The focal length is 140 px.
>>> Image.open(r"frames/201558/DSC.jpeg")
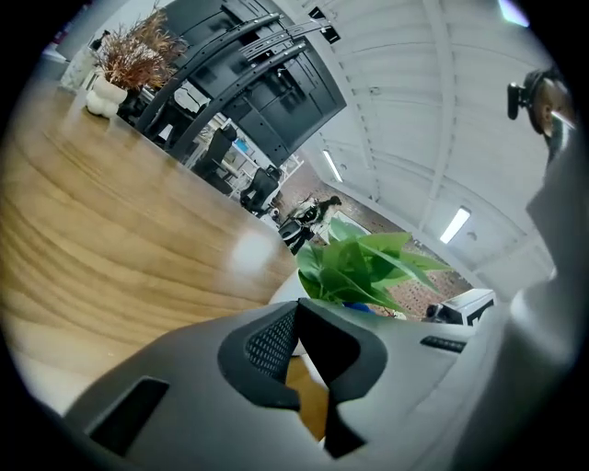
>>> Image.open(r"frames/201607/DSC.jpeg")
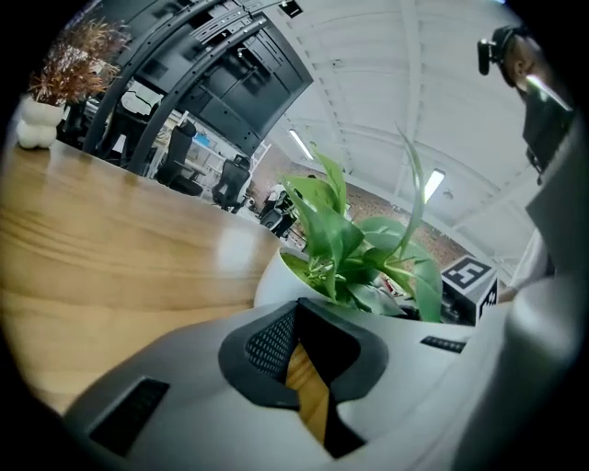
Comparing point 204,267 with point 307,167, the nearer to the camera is point 204,267.
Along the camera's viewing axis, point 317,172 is four hundred thirty-three centimetres out.
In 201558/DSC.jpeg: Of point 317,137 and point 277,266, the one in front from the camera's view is point 277,266.
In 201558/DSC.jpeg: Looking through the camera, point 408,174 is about two hundred thirty centimetres away.
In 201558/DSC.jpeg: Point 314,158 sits four hundred six centimetres from the camera.
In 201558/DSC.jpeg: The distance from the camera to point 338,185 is four hundred seventy-five centimetres.
